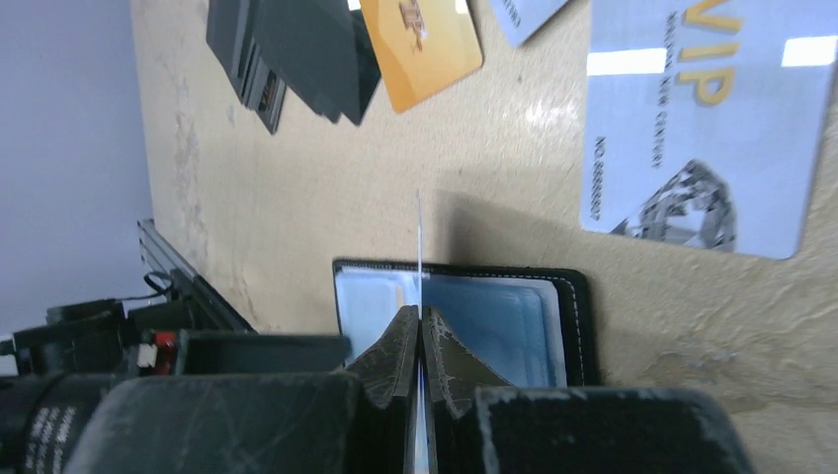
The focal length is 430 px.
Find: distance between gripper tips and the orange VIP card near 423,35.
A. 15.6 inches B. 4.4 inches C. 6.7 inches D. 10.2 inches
B.

